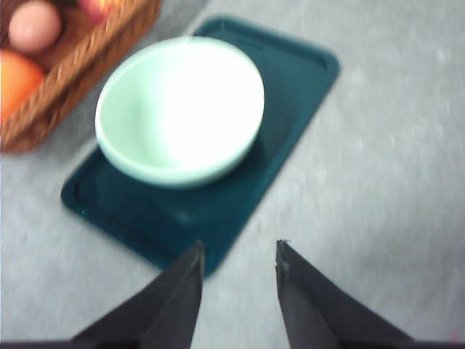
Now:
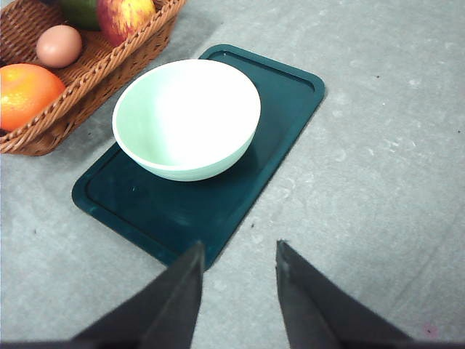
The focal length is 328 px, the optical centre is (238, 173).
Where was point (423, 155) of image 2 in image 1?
[451, 141]
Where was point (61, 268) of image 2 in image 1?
[55, 277]
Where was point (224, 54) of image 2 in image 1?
[222, 27]
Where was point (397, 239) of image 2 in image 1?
[420, 240]
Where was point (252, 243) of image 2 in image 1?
[258, 247]
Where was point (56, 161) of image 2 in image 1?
[43, 158]
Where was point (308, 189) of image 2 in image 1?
[320, 183]
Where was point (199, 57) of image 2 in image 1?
[194, 33]
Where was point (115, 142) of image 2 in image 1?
hidden
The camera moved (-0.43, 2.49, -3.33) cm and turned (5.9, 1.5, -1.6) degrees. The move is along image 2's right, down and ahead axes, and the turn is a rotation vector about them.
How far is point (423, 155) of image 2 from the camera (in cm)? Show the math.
Match in image 1: (451, 141)
Lens distortion: small
Corrected for the turn = (451, 141) rotated by (-5.9, -1.5, 1.6) degrees = (439, 181)
Shift in y = 181 - 155 = 26 px
Pixels from centre = 181 - 173 = 8 px
Depth = (focal length * move down - pixels from centre * move ahead) / shift = (328 * 2.49 - 8 * (-3.33)) / 26 = (816.72 - (-26.64)) / 26 = 843.36 / 26 = 32.4 cm
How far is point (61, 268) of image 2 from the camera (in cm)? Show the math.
Match in image 1: (55, 277)
Lens distortion: small
Corrected for the turn = (55, 277) rotated by (-5.9, -1.5, 1.6) degrees = (33, 312)
Shift in y = 312 - 268 = 44 px
Pixels from centre = 312 - 173 = 139 px
Depth = (focal length * move down - pixels from centre * move ahead) / shift = (328 * 2.49 - 139 * (-3.33)) / 44 = (816.72 - (-462.87)) / 44 = 1279.59 / 44 = 29.1 cm
